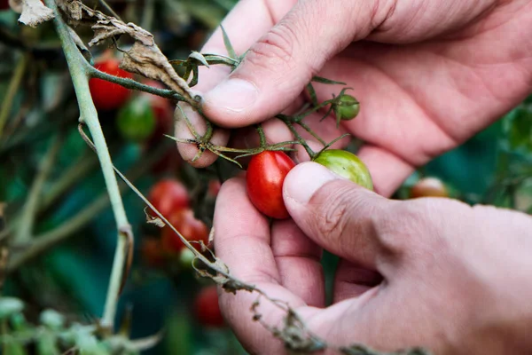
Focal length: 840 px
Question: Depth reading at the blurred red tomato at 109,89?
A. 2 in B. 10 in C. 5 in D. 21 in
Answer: D

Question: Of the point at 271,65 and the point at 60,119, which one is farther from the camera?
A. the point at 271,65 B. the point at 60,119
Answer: B

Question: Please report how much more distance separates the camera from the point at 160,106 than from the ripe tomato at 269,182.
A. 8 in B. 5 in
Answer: A

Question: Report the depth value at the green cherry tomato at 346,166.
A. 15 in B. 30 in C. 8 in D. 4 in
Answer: A

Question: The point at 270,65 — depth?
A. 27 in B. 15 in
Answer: B

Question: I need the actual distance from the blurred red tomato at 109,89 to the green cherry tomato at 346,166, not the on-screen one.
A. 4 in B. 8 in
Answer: B

